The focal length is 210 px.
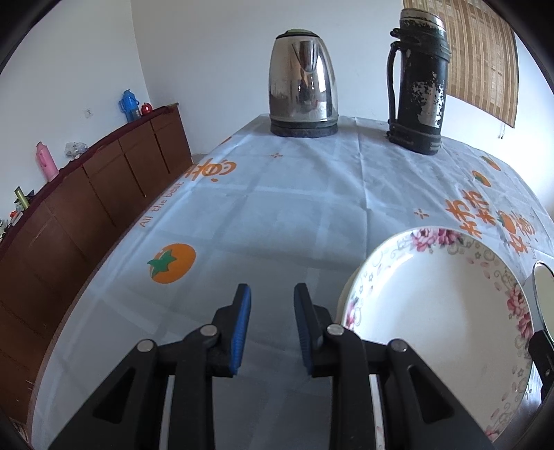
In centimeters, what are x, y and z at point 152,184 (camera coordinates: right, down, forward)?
(-116.3, -51.2, 180.3)

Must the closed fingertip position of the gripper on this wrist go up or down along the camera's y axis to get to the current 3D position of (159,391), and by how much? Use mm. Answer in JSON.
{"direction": "down", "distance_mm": 20}

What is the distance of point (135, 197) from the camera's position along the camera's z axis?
163.7 cm

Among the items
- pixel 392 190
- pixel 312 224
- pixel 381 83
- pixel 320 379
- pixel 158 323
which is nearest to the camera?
pixel 320 379

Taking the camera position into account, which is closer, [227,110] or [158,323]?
[158,323]

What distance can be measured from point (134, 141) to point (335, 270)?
6.554 ft

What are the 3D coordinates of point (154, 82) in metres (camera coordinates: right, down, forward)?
(-1.290, -1.710, 1.620)

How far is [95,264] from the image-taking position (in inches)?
51.34

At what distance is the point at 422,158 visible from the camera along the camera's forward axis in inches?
12.66

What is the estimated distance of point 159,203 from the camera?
0.283 m

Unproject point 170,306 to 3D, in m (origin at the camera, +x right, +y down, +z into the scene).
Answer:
(-0.089, 0.062, 0.167)

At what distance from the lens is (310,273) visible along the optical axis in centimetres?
17.9

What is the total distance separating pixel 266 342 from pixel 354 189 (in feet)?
0.703

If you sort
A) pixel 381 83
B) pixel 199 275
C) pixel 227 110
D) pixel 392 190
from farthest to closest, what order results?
pixel 227 110 > pixel 381 83 > pixel 392 190 > pixel 199 275

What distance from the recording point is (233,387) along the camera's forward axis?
4.62 inches

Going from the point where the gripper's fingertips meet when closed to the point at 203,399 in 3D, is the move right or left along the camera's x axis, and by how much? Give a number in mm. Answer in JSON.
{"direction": "left", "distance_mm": 19}

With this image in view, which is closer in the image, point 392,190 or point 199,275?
point 199,275

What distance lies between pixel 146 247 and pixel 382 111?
1.765 m

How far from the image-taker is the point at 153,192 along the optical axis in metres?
1.840

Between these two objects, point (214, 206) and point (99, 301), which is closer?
point (99, 301)

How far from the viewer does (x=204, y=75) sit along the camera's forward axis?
1.492 meters

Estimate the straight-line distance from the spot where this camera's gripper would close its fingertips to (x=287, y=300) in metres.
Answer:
0.039

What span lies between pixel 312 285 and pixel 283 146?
294 mm

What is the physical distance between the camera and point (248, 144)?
1.315ft

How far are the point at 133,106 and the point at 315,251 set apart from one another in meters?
2.414

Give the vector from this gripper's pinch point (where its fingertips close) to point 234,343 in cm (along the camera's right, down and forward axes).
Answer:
(-1.4, 0.8, -5.4)

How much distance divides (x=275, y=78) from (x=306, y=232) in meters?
0.355
